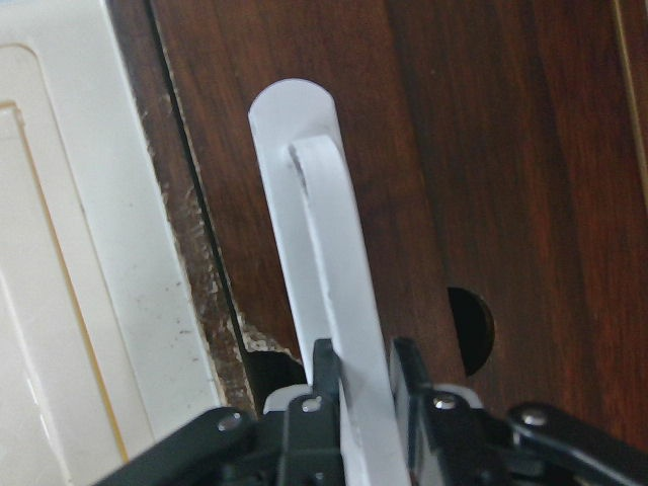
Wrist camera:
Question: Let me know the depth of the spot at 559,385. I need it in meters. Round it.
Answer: 0.20 m

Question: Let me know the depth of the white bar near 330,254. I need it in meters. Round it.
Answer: 0.14 m

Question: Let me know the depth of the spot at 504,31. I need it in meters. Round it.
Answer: 0.18 m

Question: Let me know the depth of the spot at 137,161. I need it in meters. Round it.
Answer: 0.17 m

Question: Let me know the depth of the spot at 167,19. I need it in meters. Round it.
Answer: 0.17 m

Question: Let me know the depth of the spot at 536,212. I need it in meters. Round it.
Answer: 0.19 m

